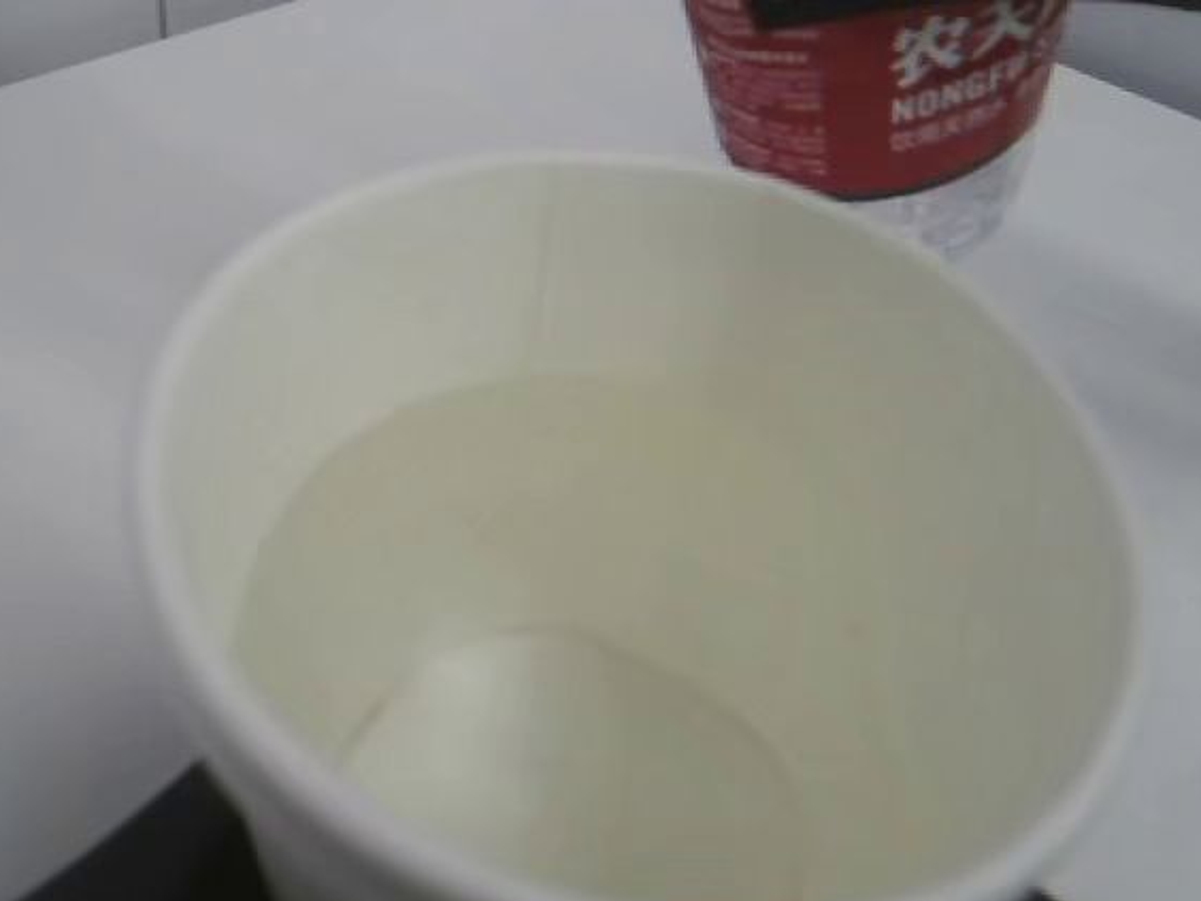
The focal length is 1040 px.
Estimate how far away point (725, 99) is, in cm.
19.1
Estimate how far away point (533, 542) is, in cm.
13.6
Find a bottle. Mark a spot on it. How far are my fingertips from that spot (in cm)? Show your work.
Where the fingertips would meet: at (550, 752), depth ~ 12.0 cm
Bottle: at (897, 111), depth ~ 17.6 cm
Forward = object depth - fingertip depth = 17.6 - 12.0 = 5.6 cm
Right of the fingertips ~ 5.9 cm
Down from the fingertips ~ -9.3 cm
Total distance = sqrt(forward**2 + right**2 + down**2) = sqrt(5.6**2 + 5.9**2 + (-9.3)**2) = 12.4 cm
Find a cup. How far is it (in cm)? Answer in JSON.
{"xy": [916, 648], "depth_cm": 10.0}
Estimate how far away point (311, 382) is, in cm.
10.0
